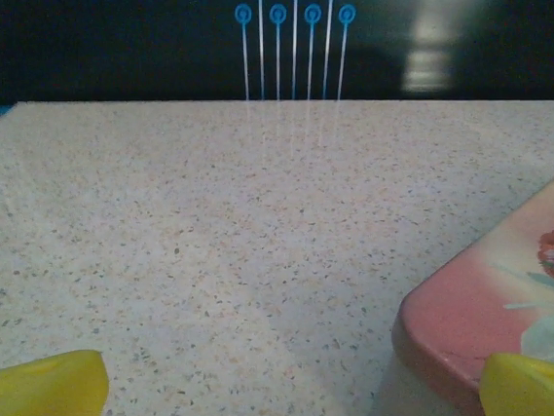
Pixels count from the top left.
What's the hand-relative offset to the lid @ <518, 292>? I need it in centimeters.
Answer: Right 7.3 cm, up 0.1 cm, forward 3.3 cm
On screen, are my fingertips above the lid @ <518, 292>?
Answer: No
